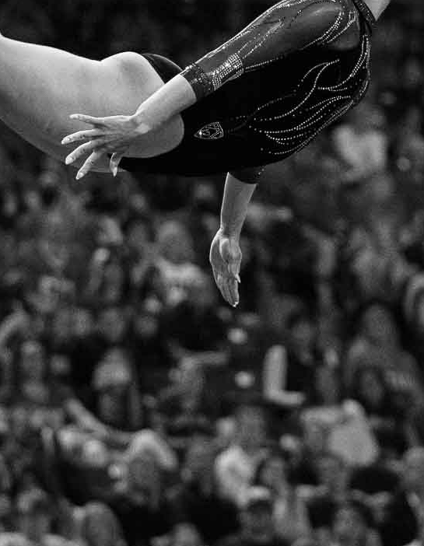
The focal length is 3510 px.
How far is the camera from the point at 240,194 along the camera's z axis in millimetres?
9439

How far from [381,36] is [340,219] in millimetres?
6688

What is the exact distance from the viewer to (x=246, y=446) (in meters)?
17.4

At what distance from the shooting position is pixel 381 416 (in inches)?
758

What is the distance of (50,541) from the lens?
15317 mm

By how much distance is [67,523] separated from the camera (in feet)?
52.4

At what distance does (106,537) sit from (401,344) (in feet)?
19.5

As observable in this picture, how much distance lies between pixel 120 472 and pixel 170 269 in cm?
293

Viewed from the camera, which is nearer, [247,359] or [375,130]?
[247,359]

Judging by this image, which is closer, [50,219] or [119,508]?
[119,508]

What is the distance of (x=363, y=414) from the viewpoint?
61.9 feet

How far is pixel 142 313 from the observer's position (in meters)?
18.7

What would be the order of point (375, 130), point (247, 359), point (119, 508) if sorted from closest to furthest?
point (119, 508) < point (247, 359) < point (375, 130)

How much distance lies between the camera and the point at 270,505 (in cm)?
1608

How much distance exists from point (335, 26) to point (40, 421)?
28.6 ft

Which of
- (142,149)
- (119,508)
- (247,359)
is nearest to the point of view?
(142,149)

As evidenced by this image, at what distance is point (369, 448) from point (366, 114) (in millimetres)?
6179

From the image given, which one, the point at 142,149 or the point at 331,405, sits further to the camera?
the point at 331,405

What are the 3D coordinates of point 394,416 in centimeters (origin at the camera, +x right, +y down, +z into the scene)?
(100, 79, 1931)

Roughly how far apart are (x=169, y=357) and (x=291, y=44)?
10707mm

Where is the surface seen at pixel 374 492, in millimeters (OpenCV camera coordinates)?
(820, 1108, 17761)

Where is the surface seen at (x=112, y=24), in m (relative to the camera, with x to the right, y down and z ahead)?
(-0.72, -1.81, 25.54)

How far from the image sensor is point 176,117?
26.7 ft
